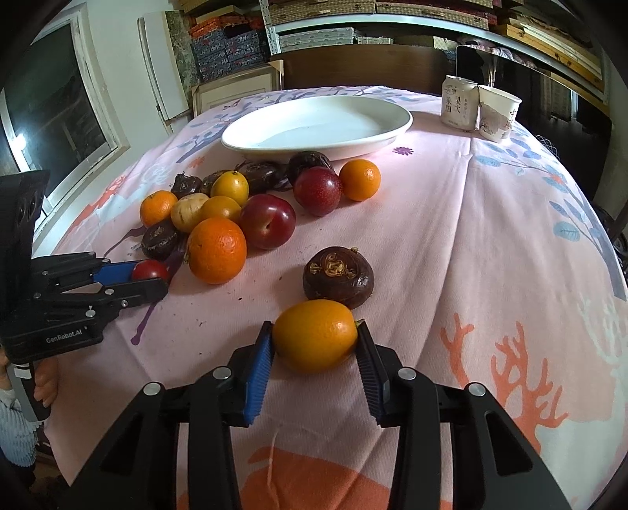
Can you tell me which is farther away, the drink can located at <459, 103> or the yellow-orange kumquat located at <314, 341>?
My answer is the drink can.
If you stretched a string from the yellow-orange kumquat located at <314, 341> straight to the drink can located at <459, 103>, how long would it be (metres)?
approx 0.396m
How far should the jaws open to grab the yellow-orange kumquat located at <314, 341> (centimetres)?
About 4.0cm.
